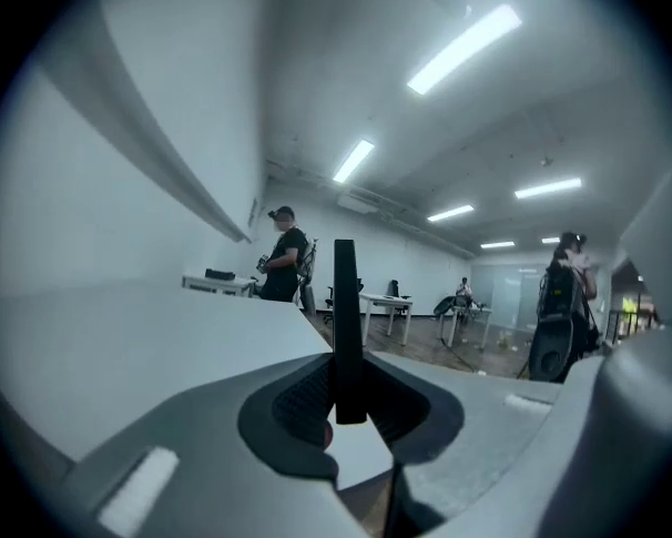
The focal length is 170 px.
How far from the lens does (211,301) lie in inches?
27.37

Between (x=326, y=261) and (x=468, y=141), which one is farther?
(x=326, y=261)

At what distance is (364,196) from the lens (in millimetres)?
3658

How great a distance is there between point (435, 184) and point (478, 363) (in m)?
3.514

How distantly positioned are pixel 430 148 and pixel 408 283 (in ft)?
11.957

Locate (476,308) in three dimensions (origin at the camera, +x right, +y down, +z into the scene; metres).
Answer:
(2.362, 0.676, 2.267)

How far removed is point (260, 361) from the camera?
0.323 m

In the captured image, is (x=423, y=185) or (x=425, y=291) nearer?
(x=423, y=185)

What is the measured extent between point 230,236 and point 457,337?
4.597m

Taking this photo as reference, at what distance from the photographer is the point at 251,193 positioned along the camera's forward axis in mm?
2451

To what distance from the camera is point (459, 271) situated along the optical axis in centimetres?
565.3

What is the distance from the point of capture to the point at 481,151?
1865 mm

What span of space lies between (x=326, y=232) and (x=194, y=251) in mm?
2951

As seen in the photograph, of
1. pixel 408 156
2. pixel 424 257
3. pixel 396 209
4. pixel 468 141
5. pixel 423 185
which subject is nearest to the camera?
pixel 468 141

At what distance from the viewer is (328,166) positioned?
10.379 feet

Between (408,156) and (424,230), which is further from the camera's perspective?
(424,230)

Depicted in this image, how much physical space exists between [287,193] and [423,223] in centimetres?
393.1

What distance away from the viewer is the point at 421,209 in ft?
14.429

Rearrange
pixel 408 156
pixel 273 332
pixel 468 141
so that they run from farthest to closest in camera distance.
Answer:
pixel 408 156
pixel 468 141
pixel 273 332

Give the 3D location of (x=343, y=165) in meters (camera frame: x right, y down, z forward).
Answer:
(0.105, -1.662, 2.443)

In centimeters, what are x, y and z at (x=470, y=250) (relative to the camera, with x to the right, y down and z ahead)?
(508.9, -73.0, 525.4)

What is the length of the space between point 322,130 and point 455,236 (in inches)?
213.52

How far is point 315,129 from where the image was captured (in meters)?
2.213
